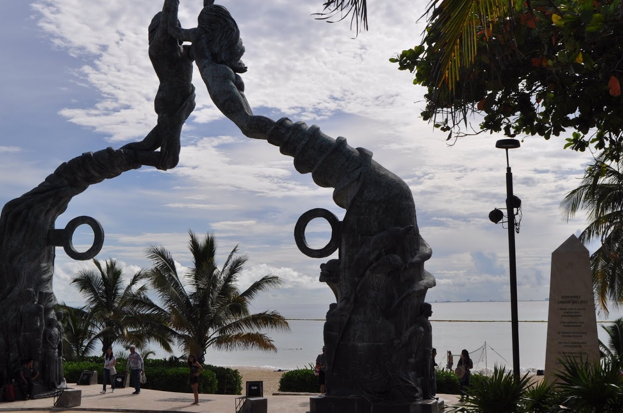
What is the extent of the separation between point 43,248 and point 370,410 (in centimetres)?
883

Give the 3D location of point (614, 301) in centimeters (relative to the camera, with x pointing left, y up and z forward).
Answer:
(-979, -308, 2343)

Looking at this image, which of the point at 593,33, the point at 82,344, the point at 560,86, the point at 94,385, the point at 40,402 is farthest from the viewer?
the point at 82,344

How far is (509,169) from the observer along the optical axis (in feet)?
47.1

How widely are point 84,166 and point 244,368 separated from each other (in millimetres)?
29859

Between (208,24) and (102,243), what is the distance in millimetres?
5785

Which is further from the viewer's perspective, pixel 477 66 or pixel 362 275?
pixel 362 275

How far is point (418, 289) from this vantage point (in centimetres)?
1282

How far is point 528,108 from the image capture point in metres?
6.90

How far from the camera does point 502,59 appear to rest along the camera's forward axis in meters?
6.23

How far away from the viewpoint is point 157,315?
22234mm

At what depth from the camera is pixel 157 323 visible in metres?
22.2

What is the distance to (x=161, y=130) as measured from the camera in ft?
53.1

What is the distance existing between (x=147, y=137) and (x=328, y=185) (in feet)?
16.5

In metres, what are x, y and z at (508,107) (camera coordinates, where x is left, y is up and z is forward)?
(-1.87, 0.94, 6.84)

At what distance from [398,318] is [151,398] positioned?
20.8 ft

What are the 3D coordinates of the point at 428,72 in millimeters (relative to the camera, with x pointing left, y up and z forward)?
(-1137, 1304, 6955)

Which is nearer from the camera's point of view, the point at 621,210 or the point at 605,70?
the point at 605,70

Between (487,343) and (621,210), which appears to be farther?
(487,343)

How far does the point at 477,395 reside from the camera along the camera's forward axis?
22.6ft

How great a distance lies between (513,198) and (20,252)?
10.9m

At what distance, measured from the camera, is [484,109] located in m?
6.67

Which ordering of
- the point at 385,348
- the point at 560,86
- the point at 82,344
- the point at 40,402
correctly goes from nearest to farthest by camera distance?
the point at 560,86
the point at 385,348
the point at 40,402
the point at 82,344
